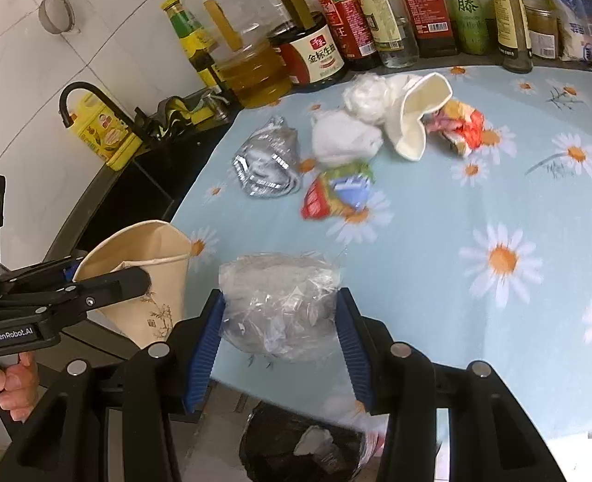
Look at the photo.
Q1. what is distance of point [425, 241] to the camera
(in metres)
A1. About 0.205 metres from the camera.

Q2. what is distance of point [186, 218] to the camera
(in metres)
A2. About 0.364 metres from the camera.

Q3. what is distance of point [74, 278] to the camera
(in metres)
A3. About 0.141 metres from the camera.

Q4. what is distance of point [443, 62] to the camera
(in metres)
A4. About 0.324 metres from the camera.

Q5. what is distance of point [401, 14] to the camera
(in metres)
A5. About 0.289 metres from the camera.

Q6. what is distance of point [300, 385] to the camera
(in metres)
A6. About 0.186 metres from the camera.

